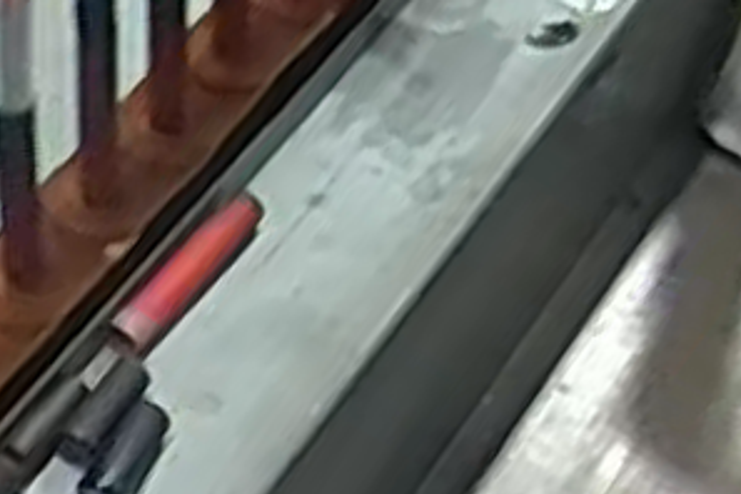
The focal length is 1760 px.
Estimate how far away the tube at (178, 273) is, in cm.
71.8
